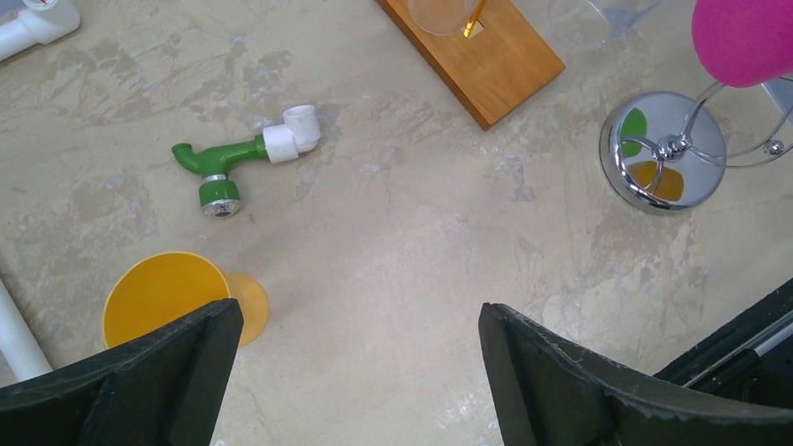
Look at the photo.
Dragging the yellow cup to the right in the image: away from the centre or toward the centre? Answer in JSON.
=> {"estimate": "toward the centre"}
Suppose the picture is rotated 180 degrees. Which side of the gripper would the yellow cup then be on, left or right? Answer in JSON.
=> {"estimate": "right"}
